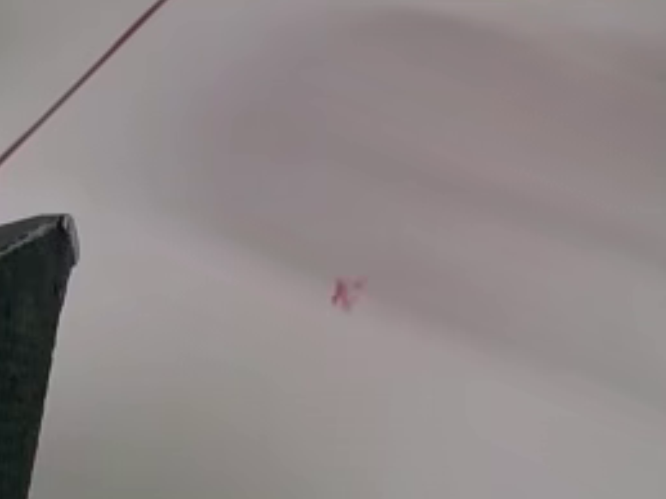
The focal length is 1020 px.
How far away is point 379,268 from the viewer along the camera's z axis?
307mm

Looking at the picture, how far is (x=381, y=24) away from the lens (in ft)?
1.269

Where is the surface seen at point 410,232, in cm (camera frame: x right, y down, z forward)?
(2.4, -0.6, 31.5)

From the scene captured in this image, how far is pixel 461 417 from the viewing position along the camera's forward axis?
0.276 meters

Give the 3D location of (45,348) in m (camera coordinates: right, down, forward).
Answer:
(-0.026, 0.009, 0.092)

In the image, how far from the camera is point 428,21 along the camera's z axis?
387 millimetres

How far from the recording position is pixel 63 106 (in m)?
0.358

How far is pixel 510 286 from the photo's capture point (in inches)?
11.90

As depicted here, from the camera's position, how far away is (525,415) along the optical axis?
0.909 ft

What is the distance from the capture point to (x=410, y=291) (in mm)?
301

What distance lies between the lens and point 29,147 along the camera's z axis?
0.346 m

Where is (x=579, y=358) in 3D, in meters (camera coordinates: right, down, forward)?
(0.069, 0.030, 0.288)
